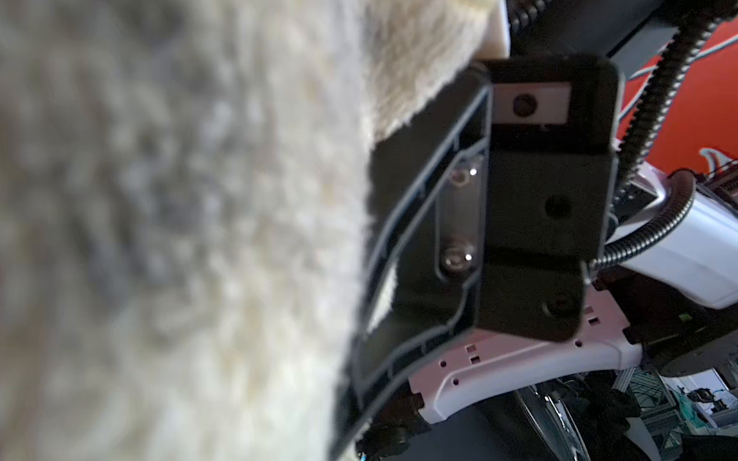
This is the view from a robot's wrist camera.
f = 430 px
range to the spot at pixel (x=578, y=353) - 16 in.
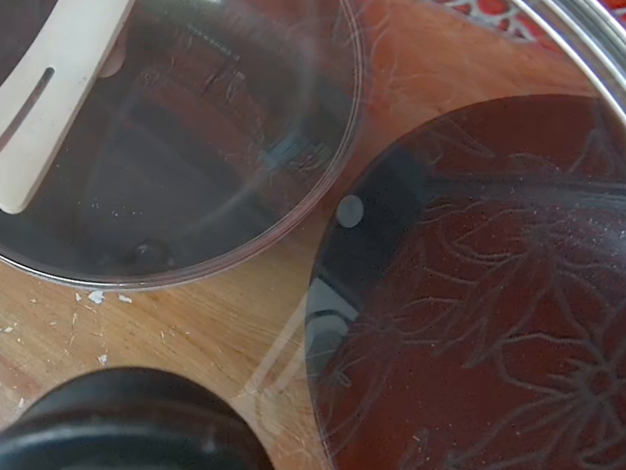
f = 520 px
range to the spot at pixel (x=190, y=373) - 14 in.
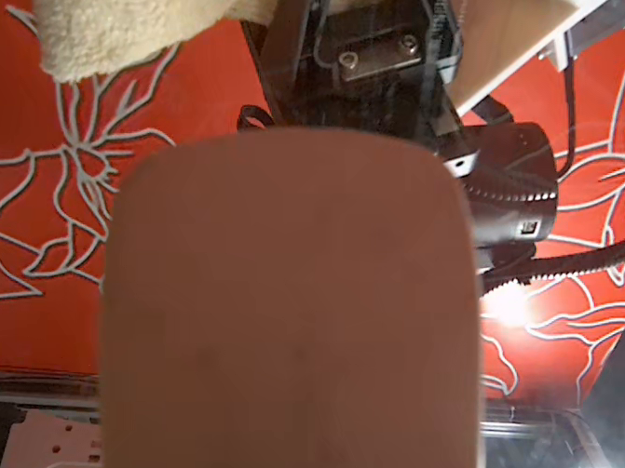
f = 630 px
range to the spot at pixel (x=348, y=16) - 8 in.
